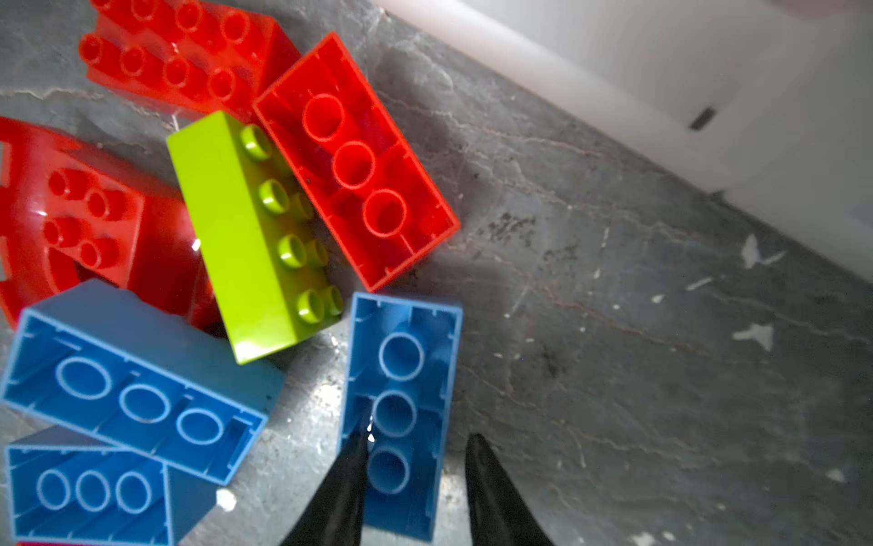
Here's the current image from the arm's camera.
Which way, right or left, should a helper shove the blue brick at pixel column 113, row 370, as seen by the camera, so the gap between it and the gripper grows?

left

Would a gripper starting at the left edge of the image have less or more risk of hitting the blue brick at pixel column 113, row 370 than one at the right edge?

more

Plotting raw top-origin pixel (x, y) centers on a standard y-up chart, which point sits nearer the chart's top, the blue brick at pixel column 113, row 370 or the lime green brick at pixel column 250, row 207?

the blue brick

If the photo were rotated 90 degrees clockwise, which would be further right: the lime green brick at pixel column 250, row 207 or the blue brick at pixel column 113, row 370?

the lime green brick

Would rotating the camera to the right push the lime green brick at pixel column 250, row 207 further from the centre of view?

yes

